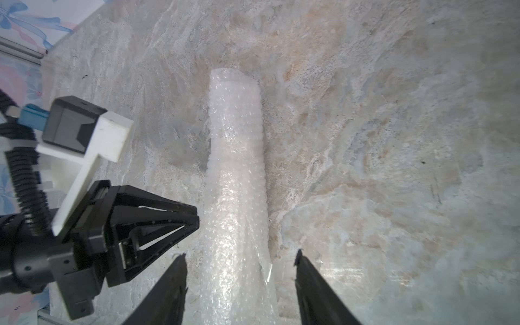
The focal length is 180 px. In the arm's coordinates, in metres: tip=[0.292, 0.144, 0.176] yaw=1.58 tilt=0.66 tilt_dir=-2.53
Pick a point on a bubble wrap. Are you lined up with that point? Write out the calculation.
Bubble wrap: pixel (244, 236)
Going straight down, the gripper lands at: (300, 211)
Offset right in the picture ~ -0.054 m
Offset up in the picture ~ -0.021 m
Picture right, in the arm's axes = (cos(yaw), sin(yaw)) = (cos(1.58), sin(1.58)) = (-0.009, 1.000)
Picture up, in the arm's axes = (-sin(yaw), cos(yaw)) = (-1.000, -0.009)
Move = offset right * picture right + offset up * picture up = -0.054 * (-0.009, 1.000) + (-0.021) * (-1.000, -0.009) = (0.021, -0.054) m
Target = tip + move = (0.292, 0.144) + (0.021, -0.054) = (0.313, 0.090) m
Length of the move = sqrt(0.021**2 + (-0.054)**2) = 0.058 m
Lined up (within 0.02 m)? 0.058 >= 0.02, so no
